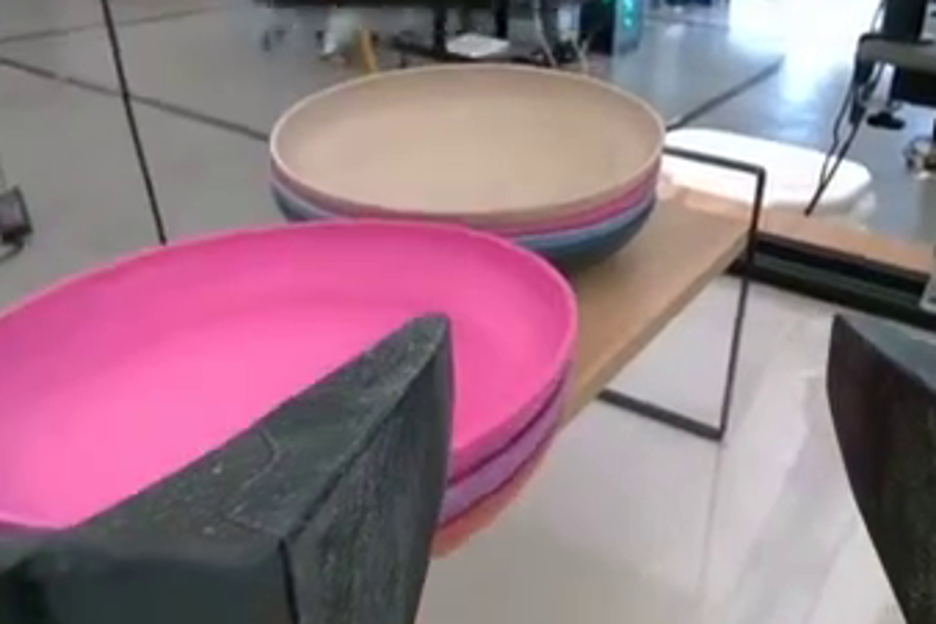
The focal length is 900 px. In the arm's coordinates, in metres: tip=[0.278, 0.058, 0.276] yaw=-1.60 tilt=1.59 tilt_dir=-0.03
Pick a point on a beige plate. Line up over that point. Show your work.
Beige plate: at (492, 144)
Going straight down, the gripper lands: below the image
Error right in the image ~ -0.048 m
Error up in the image ~ 0.379 m
Image right, in the arm's axes = (cos(yaw), sin(yaw)) = (cos(-1.60), sin(-1.60)) = (-0.029, -1.000)
Image up, in the arm's axes = (-sin(yaw), cos(yaw)) = (1.000, -0.029)
Move = error right * image right + error up * image up = -0.048 * (-0.029, -1.000) + 0.379 * (1.000, -0.029) = (0.380, 0.037) m
Goal = tip + move = (0.278, 0.058) + (0.380, 0.037) = (0.658, 0.095) m
Length of the move = sqrt(0.380**2 + 0.037**2) = 0.382 m
Lined up already (within 0.02 m)? 0.382 >= 0.02, so no
